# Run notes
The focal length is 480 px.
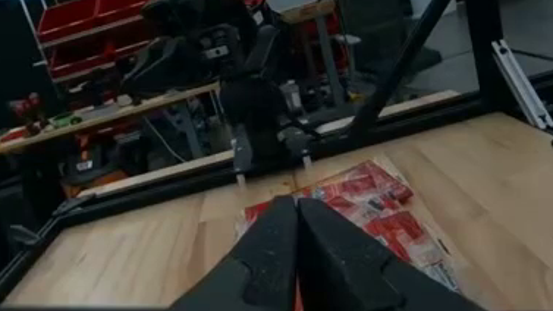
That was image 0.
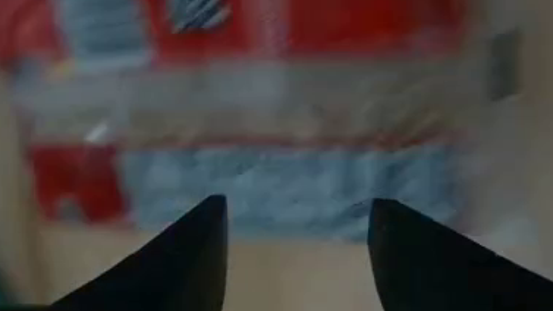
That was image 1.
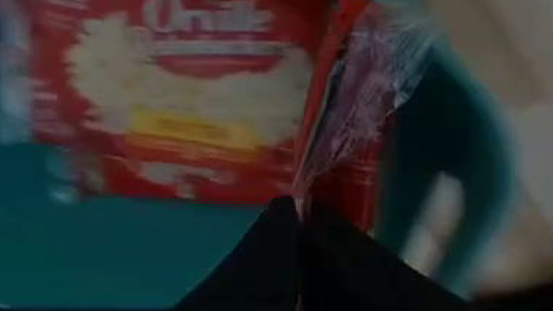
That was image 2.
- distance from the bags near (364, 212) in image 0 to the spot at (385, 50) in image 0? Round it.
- 3.1 metres
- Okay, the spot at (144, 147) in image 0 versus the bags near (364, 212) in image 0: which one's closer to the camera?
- The bags near (364, 212) in image 0
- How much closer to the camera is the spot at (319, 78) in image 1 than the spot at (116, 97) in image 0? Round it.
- 3.1 metres
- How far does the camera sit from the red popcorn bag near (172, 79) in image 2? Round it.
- 0.2 metres
